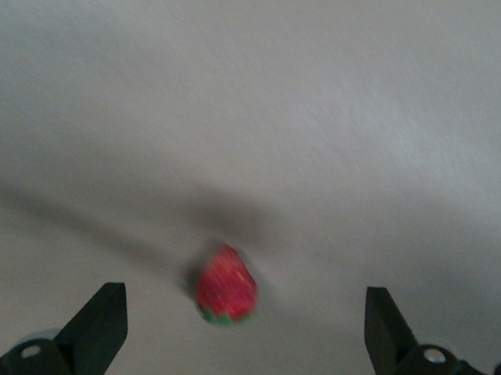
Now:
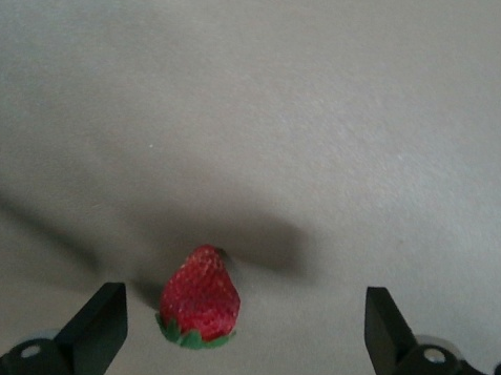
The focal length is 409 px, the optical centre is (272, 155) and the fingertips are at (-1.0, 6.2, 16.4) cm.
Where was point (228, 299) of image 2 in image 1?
[248, 289]
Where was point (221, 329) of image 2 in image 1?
[245, 312]
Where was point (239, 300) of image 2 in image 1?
[257, 287]
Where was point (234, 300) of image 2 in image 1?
[253, 288]
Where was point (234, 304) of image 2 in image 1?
[253, 291]
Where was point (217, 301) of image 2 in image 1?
[241, 291]
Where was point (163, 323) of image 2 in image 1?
[201, 309]
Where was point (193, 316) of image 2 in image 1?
[224, 304]
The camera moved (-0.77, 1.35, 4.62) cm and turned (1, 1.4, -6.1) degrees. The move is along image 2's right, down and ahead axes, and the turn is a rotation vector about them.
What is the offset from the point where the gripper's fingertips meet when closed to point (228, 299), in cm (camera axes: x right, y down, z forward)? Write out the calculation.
Same point in image 1: (248, 289)
Lens distortion: small
With the camera's turn undone = (248, 289) rotated by (-1, -1.4, 6.1) degrees = (223, 293)
Parallax in y = 293 - 299 = -6 px, too small to triangulate
Estimated depth ~ 15.3 cm
Right of the camera = (x - centre x) * depth / focal length = (228 - 272) * 15.3 / 409 = -1.6 cm
Down from the camera = (y - centre y) * depth / focal length = (299 - 155) * 15.3 / 409 = 5.4 cm
Offset = (right, down, depth) - fingertips = (-1.6, 5.4, 15.3) - (-1.0, 6.2, 16.4) = (-0.6, -0.8, -1.1) cm
Would the fingertips close on that exact spot? yes
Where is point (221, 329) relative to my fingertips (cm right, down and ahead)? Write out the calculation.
Same point in image 1: (245, 312)
Lens distortion: small
With the camera's turn undone = (245, 312) rotated by (-1, -1.4, 6.1) degrees = (218, 316)
Parallax in y = 316 - 329 = -13 px
Pixels from centre = 316 - 155 = 161 px
Depth = (focal length * move down - pixels from centre * move ahead) / parallax = (409 * 1.35 - 161 * 4.62) / (-13) = (552.15 - 743.82) / (-13) = -191.67 / (-13) = 14.7 cm
Right of the camera = (x - centre x) * depth / focal length = (221 - 272) * 14.7 / 409 = -1.8 cm
Down from the camera = (y - centre y) * depth / focal length = (329 - 155) * 14.7 / 409 = 6.3 cm
Offset = (right, down, depth) - fingertips = (-1.8, 6.3, 14.7) - (-1.0, 6.2, 16.4) = (-0.8, 0.1, -1.7) cm
Would the fingertips close on that exact spot? yes
